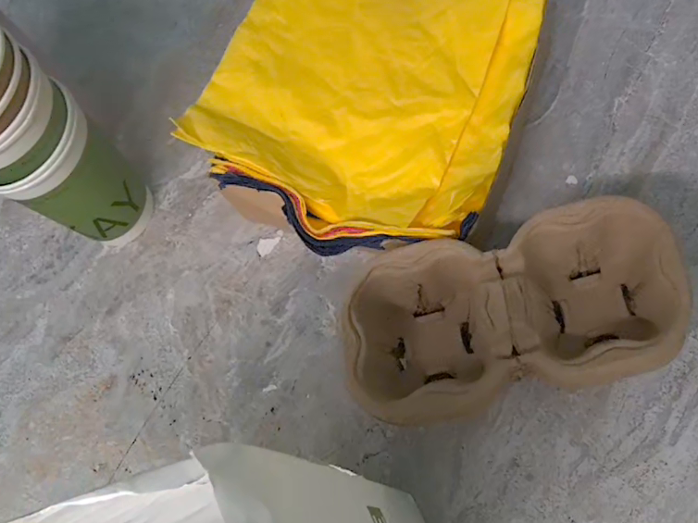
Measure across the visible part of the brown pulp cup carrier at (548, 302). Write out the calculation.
True size ≈ 21.6 cm
Opposite edges: (346, 353), (685, 269)
Size in pixels = sqrt((685 - 346)^2 + (353 - 269)^2) = 349 px
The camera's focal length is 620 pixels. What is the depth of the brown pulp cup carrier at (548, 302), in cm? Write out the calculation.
Distance = focal length * true size / size in pixels = 620 * 21.6 / 349 = 38.4 cm
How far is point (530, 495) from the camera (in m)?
0.423
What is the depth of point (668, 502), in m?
0.408
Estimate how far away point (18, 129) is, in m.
0.406
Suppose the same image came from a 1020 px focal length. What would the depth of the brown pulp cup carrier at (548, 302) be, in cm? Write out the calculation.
Distance = focal length * true size / size in pixels = 1020 * 21.6 / 349 = 63.1 cm
